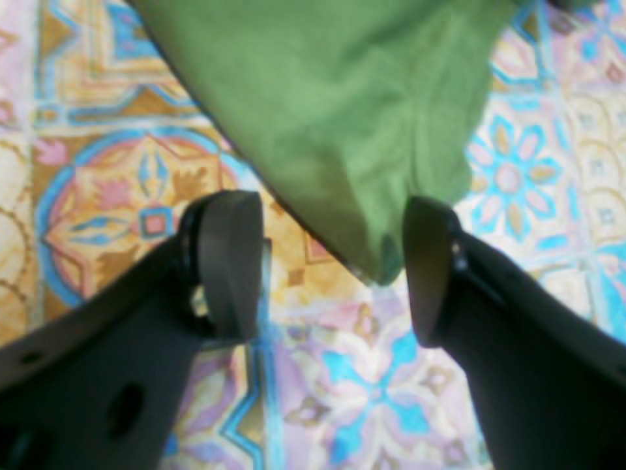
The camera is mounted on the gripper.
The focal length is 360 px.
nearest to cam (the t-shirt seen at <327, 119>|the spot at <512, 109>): the t-shirt seen at <327, 119>
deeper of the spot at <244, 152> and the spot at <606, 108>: the spot at <606, 108>
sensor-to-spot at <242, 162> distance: 16.4 centimeters
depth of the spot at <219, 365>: 14.9 centimeters
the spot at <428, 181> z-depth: 16.9 centimeters
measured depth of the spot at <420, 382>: 16.4 centimeters
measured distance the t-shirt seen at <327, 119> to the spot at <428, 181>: 5.7 centimeters
